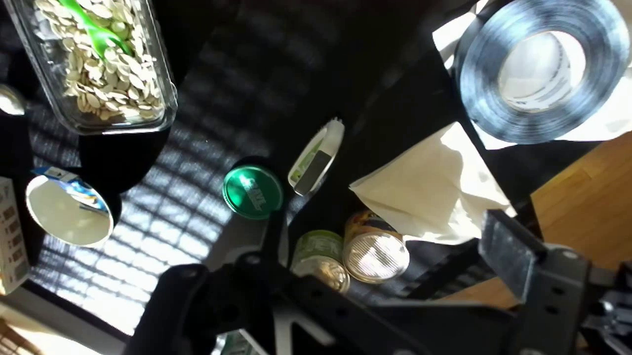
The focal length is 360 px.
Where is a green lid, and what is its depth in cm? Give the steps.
Location: (253, 190)
Opposite edges: (222, 192), (282, 192)
Size in pixels = 282 − 222 = 60 px
Actual size ≈ 8.6 cm
Distance from the camera = focal length × actual size ÷ size in pixels = 360 × 8.6 ÷ 60 = 51.6 cm
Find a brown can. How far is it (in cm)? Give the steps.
Location: (376, 257)
Opposite edges: (359, 212), (384, 281)
Size in pixels = √((384 − 359)² + (281 − 212)²) = 73 px
Actual size ≈ 9.9 cm
Distance from the camera = focal length × actual size ÷ size in pixels = 360 × 9.9 ÷ 73 = 48.8 cm
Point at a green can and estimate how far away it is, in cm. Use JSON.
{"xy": [317, 260], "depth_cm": 50.0}
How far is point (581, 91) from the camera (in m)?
0.37
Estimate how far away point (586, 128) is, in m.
0.43
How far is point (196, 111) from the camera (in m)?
0.47
